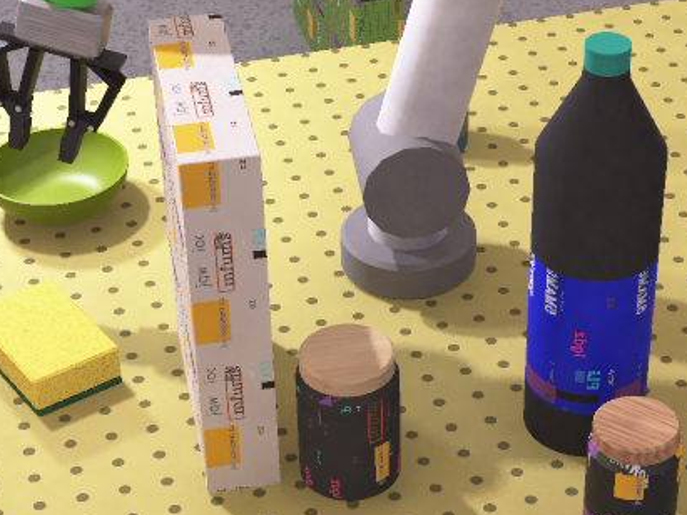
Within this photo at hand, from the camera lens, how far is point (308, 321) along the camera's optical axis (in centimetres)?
149.4

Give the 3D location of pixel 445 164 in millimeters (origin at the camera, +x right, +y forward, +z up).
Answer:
(78, 1452, 71)

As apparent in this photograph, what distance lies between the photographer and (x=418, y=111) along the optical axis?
144.1cm

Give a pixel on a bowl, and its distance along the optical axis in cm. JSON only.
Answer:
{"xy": [54, 183], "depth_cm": 166.2}

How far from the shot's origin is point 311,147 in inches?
67.22

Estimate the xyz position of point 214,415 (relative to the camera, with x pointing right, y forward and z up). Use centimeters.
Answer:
(-8.8, 129.2, -10.8)

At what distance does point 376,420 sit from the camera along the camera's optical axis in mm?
1279

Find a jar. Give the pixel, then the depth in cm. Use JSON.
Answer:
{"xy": [632, 475], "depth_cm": 122.3}

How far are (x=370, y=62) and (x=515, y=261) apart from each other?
35.7 centimetres

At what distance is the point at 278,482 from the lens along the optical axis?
1.336 metres

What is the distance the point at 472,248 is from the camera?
152.2cm

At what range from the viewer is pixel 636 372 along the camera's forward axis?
132.4 centimetres

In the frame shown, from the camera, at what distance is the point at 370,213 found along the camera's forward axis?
146.9cm

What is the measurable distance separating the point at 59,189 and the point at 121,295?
16.7 cm
